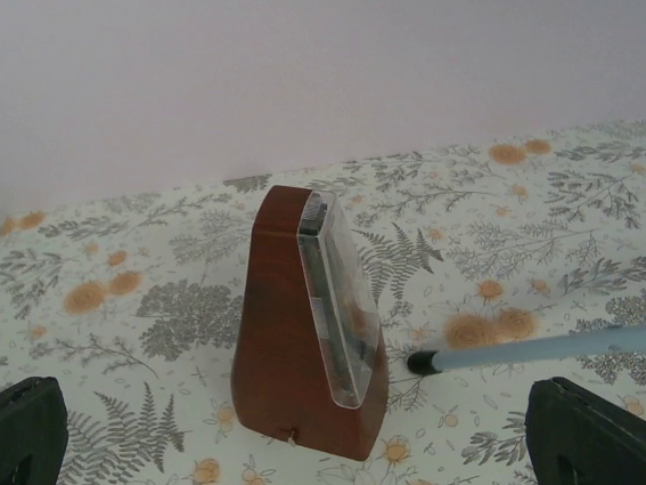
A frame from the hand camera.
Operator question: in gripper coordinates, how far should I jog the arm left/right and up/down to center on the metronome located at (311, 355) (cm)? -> right 1.0; down 12.3
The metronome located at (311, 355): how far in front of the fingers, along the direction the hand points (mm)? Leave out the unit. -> 163
